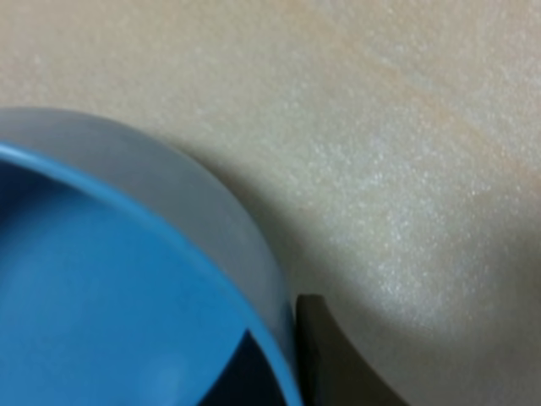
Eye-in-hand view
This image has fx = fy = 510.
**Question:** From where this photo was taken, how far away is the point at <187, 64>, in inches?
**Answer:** 5.1 inches

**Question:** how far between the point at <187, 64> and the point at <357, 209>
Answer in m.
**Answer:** 0.058 meters

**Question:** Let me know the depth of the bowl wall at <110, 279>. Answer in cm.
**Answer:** 13.7 centimeters

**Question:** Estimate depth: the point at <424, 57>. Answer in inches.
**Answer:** 4.9 inches

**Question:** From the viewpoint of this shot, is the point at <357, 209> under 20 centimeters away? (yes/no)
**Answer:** yes

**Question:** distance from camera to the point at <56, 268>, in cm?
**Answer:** 13.7 centimeters

